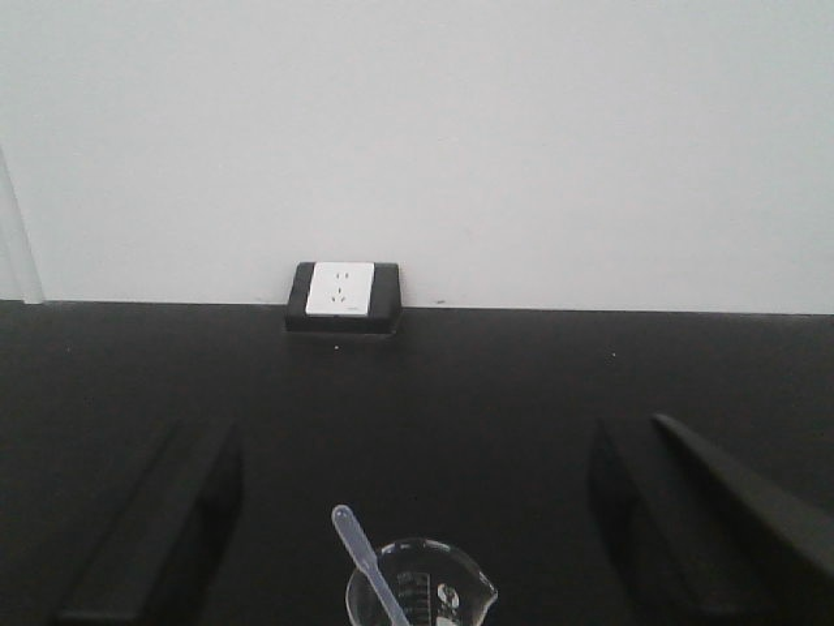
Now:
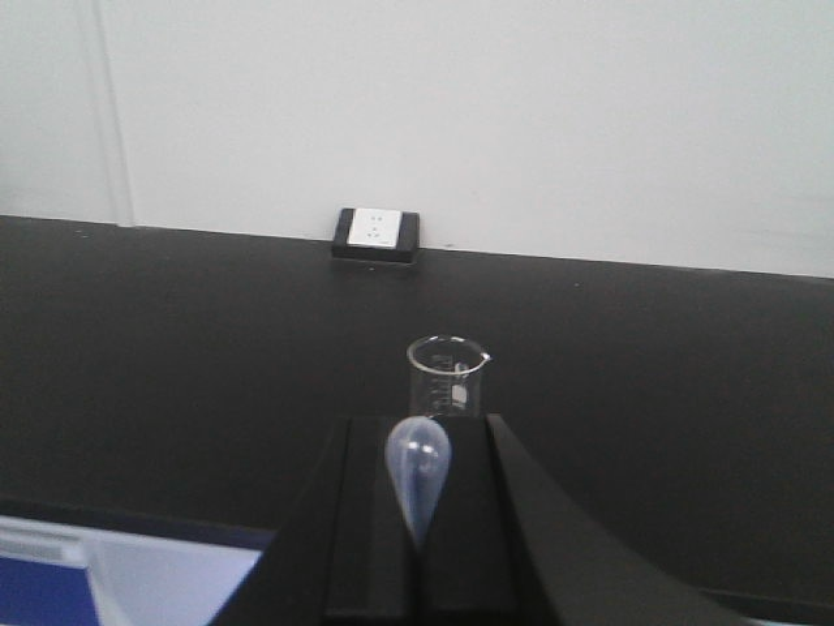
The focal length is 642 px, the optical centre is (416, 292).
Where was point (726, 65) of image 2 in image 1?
[800, 39]
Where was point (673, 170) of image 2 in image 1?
[732, 186]
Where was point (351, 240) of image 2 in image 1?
[309, 308]
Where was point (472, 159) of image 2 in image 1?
[460, 191]
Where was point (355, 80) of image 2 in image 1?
[297, 98]
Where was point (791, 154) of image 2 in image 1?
out of view
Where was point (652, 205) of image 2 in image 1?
[706, 234]
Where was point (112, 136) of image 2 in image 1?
[3, 193]
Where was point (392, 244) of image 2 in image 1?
[363, 310]
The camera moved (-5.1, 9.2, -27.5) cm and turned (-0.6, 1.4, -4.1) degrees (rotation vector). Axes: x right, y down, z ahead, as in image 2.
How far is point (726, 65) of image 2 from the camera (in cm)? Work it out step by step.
Same point in image 1: (800, 39)
Lens distortion: small
With the camera's turn undone = (800, 39) rotated by (0.6, -1.4, 4.1) degrees = (798, 62)
Parallax in x = 798 - 726 = 72 px
Pixels from centre = 798 - 416 = 382 px
Depth = (focal length · move right - pixels from centre · move ahead) / parallax = (642 · (-5.1) - 382 · (-27.5)) / 72 = (-3274.2 - (-10505)) / 72 = 7230.8 / 72 = 100.4 cm
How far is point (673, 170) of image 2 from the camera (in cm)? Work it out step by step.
Same point in image 1: (732, 186)
Lens distortion: small
With the camera's turn undone = (732, 186) rotated by (0.6, -1.4, 4.1) degrees = (720, 202)
Parallax in x = 720 - 673 = 47 px
Pixels from centre = 720 - 416 = 304 px
Depth = (focal length · move right - pixels from centre · move ahead) / parallax = (642 · (-5.1) - 304 · (-27.5)) / 47 = (-3274.2 - (-8360)) / 47 = 5085.8 / 47 = 108.2 cm
